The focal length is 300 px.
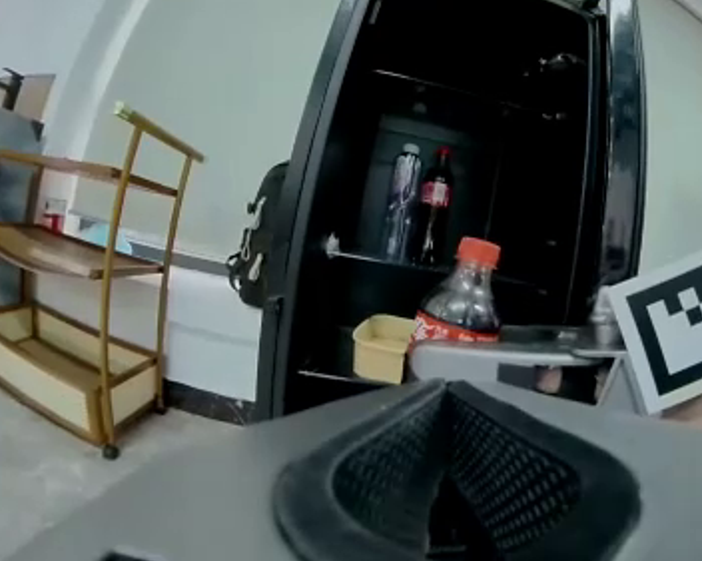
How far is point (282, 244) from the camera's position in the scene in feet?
1.111

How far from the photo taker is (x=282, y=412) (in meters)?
0.360

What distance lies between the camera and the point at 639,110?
0.212m

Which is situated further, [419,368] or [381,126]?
[381,126]

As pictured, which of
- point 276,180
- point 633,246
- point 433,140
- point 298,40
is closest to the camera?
point 633,246

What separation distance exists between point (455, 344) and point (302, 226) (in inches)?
8.51

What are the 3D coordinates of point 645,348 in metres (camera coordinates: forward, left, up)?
(0.094, -0.128, -0.037)

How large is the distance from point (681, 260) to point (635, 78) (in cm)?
32.8

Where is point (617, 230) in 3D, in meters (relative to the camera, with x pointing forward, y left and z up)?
(0.247, -0.293, 0.049)

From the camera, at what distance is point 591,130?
270 mm

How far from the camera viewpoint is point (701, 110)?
2.670ft

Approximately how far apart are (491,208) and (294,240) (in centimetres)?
46.4

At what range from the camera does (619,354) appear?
104 mm

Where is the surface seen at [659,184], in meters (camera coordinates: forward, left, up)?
(0.931, -1.500, 0.446)

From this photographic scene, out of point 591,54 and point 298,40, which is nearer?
point 591,54

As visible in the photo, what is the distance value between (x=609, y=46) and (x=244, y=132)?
44.70 inches

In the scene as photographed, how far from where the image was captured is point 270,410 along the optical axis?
0.363 m

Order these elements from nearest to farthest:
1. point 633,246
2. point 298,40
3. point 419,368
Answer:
point 419,368
point 633,246
point 298,40

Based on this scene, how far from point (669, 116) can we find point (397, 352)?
1909 millimetres

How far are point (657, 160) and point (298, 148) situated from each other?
1.716 m

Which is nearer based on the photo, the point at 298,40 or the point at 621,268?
the point at 621,268

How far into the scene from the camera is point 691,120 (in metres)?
0.838

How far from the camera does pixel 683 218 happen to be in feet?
3.097
